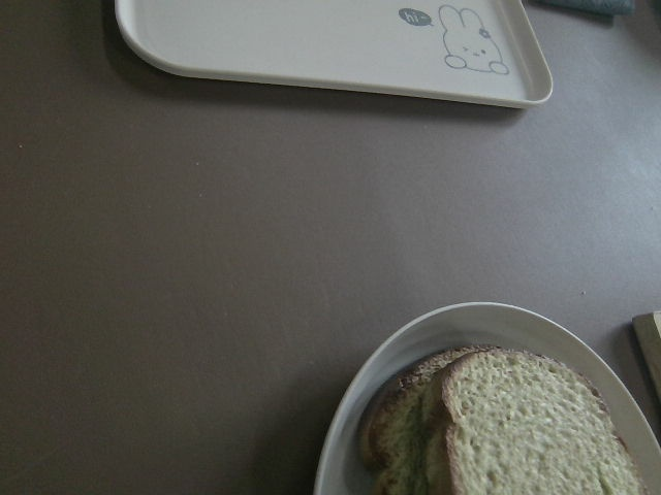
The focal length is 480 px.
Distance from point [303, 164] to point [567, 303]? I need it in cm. 18.9
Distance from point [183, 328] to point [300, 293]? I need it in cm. 5.8
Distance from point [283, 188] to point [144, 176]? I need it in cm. 7.0
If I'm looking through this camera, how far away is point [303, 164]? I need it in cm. 27.0
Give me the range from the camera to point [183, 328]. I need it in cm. 21.4
